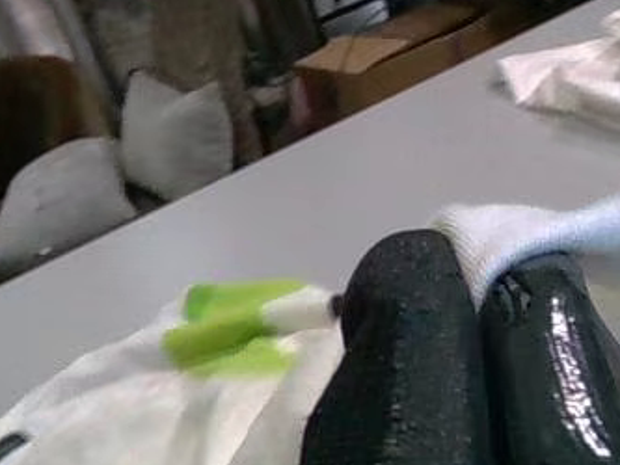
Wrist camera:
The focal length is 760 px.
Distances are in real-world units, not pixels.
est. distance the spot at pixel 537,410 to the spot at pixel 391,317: 1.8 centimeters
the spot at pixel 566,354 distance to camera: 6.5 centimeters
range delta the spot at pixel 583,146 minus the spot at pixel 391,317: 48.1 centimeters
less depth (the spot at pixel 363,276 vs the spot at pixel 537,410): the spot at pixel 537,410
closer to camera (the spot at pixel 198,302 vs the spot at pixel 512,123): the spot at pixel 198,302
